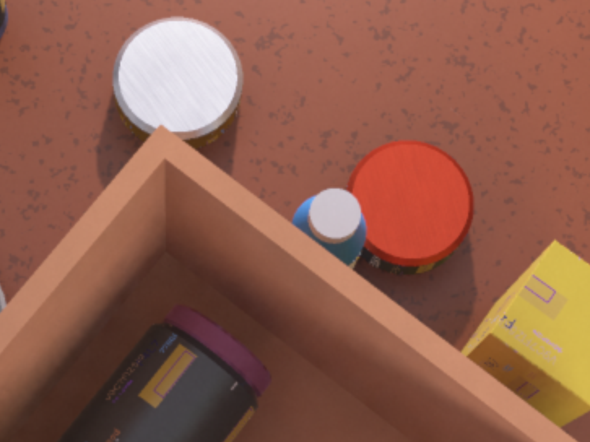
**How far is the jar at <160, 423> from me, looking through this camera? Roughly is fine. Spell it out.**
ninety-nine centimetres

**How far is the can at <412, 207> from me, looking through this camera? Roughly is fine. Spell it out.**
one hundred eight centimetres

**How far is point <108, 320> from me, looking through this camera? Roughly is fine. Spell it out.**
one hundred eight centimetres

**How far is point <355, 433> from me, looking through this camera? Roughly is fine. Spell it out.**
one hundred eight centimetres

**How far is point <451, 324> from me, looking through this camera? Roughly is fine. Spell it out.**
one hundred ten centimetres

**How far is point <176, 270> from me, looking through this camera? Roughly is fine. Spell it out.**
one hundred nine centimetres

